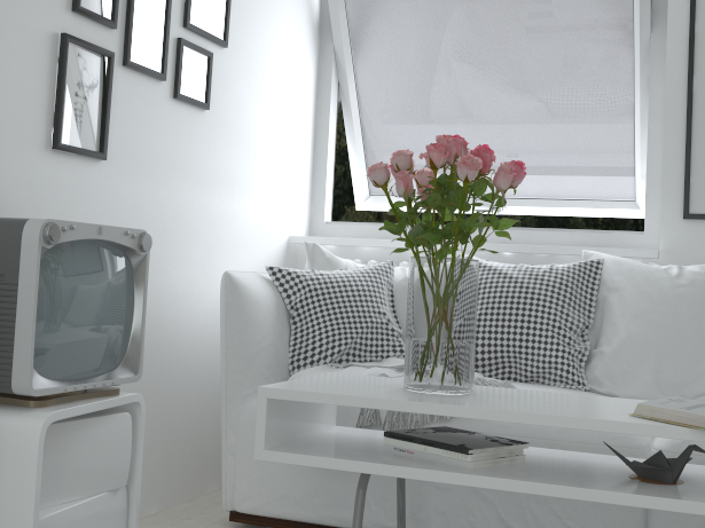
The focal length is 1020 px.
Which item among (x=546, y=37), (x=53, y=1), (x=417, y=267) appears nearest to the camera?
(x=417, y=267)

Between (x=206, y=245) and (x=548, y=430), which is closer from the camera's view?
(x=548, y=430)

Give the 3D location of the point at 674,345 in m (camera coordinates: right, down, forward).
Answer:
(0.97, 0.24, 3.10)

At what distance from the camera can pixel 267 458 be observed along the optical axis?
2.26m

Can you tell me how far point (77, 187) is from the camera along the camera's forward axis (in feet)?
8.95

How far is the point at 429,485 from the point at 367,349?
2.01 ft

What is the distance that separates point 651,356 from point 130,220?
162 cm

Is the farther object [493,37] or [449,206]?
[493,37]

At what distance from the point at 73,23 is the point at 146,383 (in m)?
1.10

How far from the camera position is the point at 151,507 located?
10.5 feet

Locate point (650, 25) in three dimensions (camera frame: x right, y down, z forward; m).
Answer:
(1.13, -0.91, 3.83)

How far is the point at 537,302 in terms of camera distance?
3315 mm

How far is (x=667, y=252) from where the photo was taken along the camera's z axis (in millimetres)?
3679

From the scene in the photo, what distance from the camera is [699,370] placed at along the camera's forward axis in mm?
3059

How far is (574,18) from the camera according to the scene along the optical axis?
394 cm

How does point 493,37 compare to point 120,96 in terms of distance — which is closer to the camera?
point 120,96

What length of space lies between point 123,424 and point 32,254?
509 mm

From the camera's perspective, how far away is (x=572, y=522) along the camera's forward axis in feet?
8.89

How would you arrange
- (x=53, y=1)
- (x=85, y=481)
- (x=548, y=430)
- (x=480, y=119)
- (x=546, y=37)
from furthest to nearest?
(x=480, y=119) → (x=546, y=37) → (x=548, y=430) → (x=53, y=1) → (x=85, y=481)

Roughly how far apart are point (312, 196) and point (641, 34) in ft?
4.82

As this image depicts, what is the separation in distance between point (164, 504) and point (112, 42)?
1.45m

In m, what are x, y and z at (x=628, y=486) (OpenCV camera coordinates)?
(0.56, 0.45, 2.07)

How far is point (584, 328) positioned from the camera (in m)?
3.31
